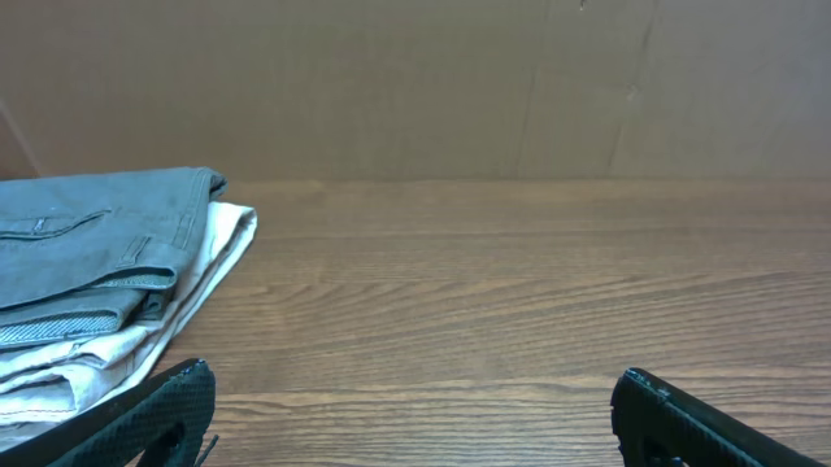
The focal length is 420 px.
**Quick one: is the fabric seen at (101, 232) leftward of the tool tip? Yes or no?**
yes

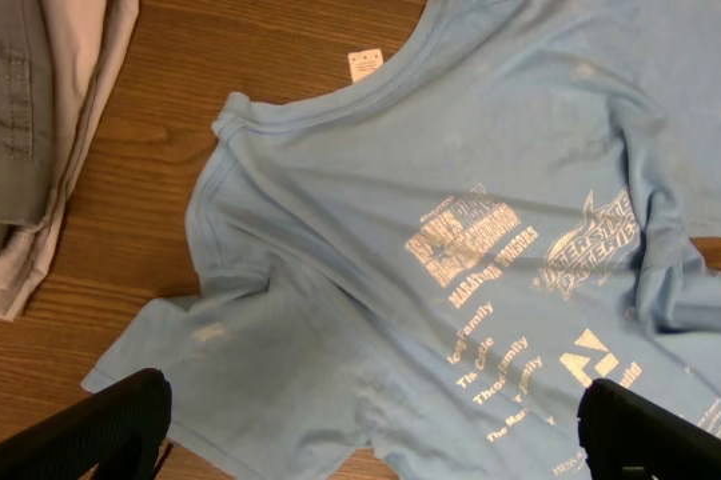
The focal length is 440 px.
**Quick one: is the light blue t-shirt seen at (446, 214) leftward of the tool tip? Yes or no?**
no

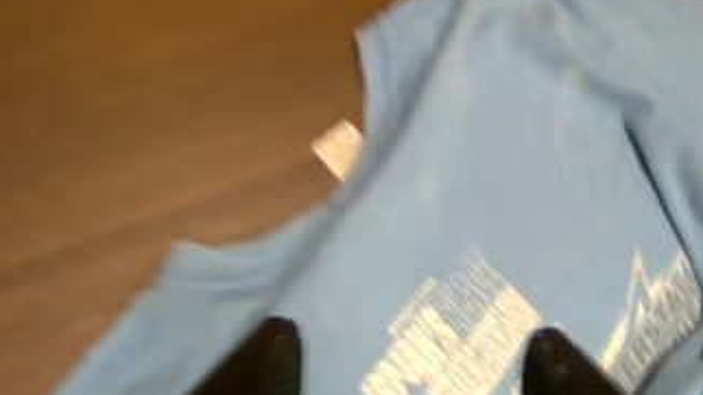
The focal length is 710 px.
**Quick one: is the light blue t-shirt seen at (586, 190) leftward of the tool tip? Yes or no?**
no

